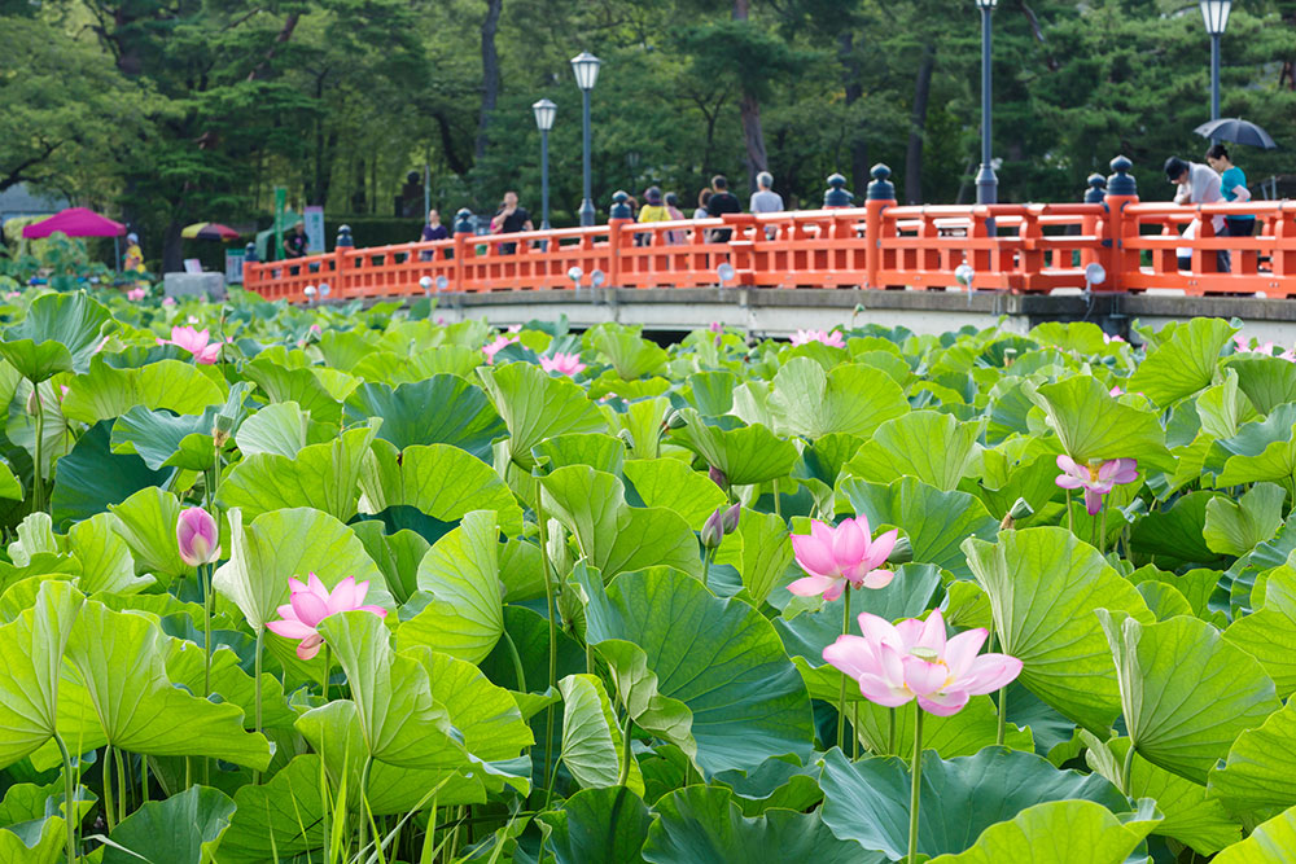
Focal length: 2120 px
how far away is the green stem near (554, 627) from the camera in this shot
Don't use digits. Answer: ten feet
